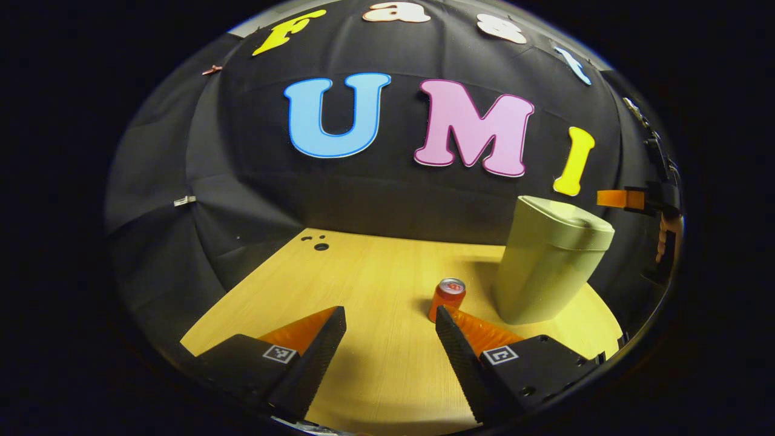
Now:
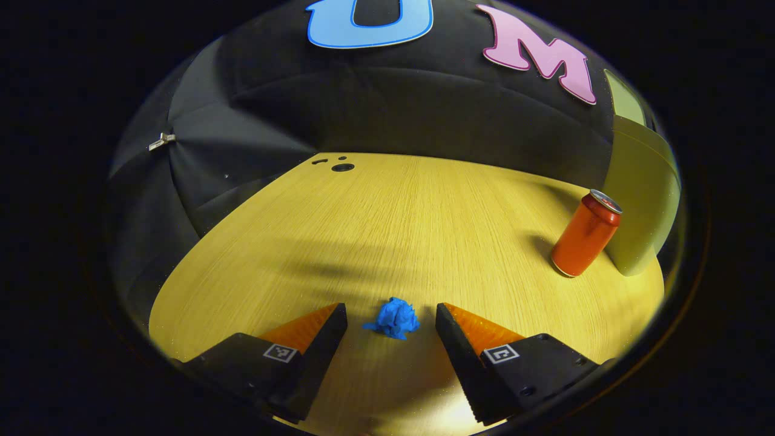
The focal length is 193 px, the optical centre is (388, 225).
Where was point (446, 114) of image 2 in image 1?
[389, 208]
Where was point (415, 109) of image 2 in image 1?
[367, 205]
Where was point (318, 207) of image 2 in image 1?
[303, 276]
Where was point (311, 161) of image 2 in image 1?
[300, 237]
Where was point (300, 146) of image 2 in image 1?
[291, 222]
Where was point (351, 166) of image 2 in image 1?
[327, 246]
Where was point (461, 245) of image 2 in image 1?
[373, 302]
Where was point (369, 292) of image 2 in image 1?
hidden
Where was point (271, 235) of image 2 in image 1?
[279, 291]
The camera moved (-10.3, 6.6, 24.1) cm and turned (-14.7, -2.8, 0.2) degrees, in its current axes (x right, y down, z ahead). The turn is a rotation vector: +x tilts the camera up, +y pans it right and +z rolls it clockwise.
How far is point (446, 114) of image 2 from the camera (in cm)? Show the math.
Match in image 1: (389, 208)
Lens distortion: too large to triangulate
Estimated depth: about 36.8 cm
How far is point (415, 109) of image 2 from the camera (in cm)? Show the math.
Match in image 1: (367, 205)
Lens distortion: too large to triangulate
Estimated depth: about 37.3 cm
